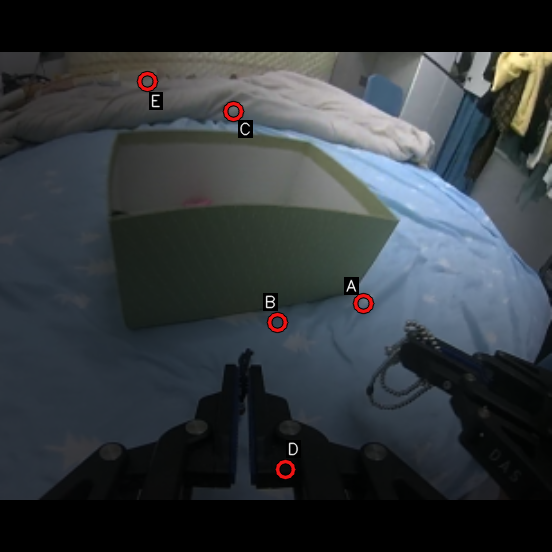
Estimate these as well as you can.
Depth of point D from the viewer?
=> It's 6.0 centimetres away.
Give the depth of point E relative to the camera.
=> Around 98.2 centimetres.
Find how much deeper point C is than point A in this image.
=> Depth difference is 35.7 centimetres.
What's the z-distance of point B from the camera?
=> It's roughly 25.1 centimetres from the lens.
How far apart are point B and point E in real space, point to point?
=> My estimate is 136.1 centimetres.
